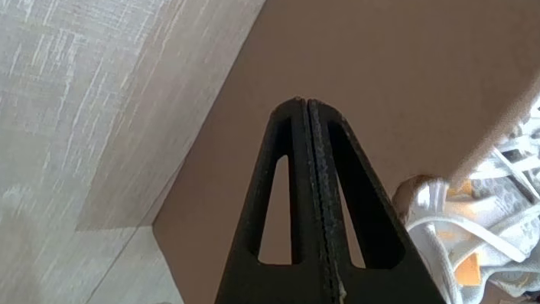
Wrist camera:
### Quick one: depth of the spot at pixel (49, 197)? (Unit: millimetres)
Approximately 270 mm

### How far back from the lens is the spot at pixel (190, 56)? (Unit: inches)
Approximately 9.9 in

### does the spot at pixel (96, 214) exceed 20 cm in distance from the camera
Yes

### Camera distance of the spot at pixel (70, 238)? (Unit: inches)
Approximately 12.0 in

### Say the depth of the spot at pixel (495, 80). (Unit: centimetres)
Approximately 15.9 cm

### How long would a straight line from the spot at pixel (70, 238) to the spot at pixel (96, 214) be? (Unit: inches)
Approximately 0.9 in

